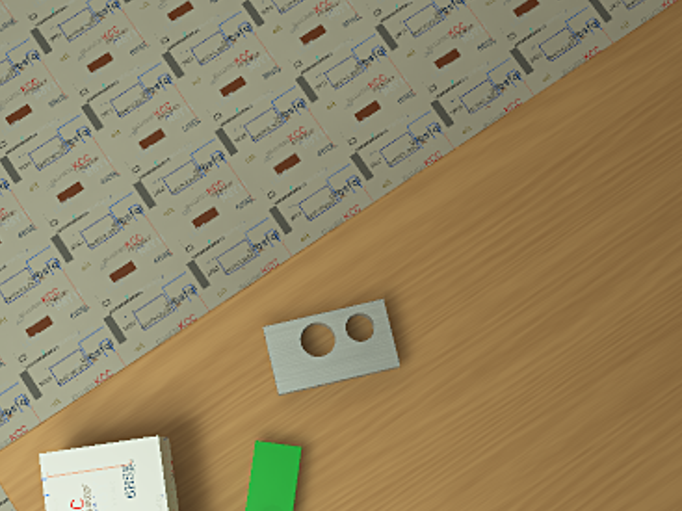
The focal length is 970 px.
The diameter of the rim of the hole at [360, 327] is 2.8 centimetres.
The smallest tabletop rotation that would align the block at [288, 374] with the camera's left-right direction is 14°.
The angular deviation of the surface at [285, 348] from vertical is 90°.
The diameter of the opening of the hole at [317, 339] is 3.4 centimetres.
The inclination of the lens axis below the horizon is 78°.
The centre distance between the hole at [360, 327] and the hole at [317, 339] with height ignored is 4.3 centimetres.
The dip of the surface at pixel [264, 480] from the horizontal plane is 0°.
